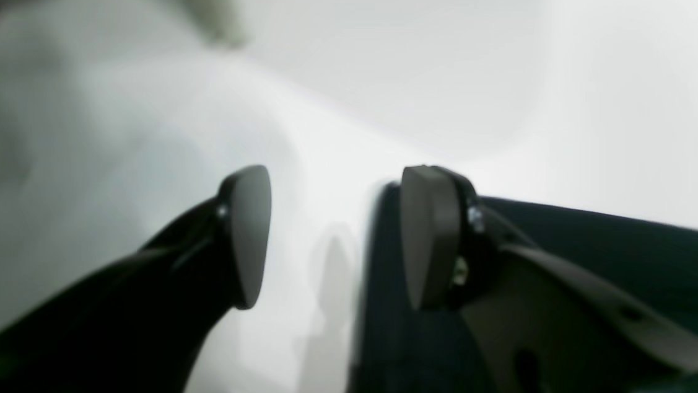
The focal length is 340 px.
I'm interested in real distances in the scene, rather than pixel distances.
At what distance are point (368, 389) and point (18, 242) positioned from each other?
0.718ft

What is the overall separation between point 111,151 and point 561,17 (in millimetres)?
291

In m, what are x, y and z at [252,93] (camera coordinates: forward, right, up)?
(0.210, -0.061, 0.065)

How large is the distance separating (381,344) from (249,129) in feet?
0.469

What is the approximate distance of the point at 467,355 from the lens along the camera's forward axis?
16.7cm

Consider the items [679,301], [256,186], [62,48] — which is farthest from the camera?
[62,48]

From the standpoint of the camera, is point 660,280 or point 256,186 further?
point 660,280

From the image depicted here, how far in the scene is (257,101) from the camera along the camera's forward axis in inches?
8.21

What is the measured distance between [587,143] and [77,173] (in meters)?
0.300

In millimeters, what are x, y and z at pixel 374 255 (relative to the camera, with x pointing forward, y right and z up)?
(180, 13, -31)

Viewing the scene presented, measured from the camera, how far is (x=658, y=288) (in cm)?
16.7

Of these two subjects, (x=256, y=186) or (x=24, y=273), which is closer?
(x=256, y=186)

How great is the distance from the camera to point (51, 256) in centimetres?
19.1

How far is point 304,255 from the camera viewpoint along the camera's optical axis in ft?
0.603

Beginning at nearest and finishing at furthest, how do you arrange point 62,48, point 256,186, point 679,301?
point 256,186 < point 679,301 < point 62,48

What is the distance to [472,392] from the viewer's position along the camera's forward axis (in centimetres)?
16.3

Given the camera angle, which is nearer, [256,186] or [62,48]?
[256,186]

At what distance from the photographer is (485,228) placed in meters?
0.080

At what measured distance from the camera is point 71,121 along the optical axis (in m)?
0.212

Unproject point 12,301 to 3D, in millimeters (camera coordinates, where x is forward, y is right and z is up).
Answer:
(185, -191, -60)

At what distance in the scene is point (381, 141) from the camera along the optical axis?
19.6 cm

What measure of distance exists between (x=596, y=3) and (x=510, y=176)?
0.128 meters

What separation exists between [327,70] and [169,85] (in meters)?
0.104
